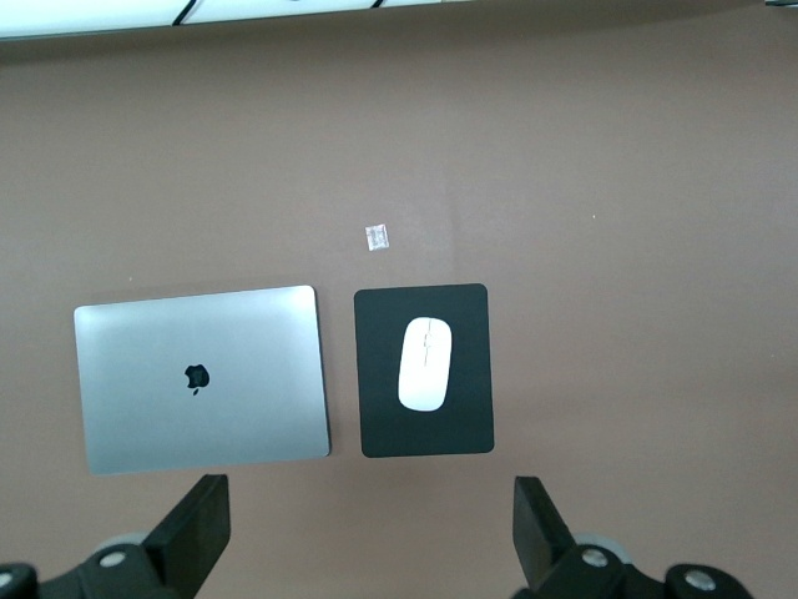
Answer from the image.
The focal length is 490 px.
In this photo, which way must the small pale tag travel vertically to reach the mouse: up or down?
down
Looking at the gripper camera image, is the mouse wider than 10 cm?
no
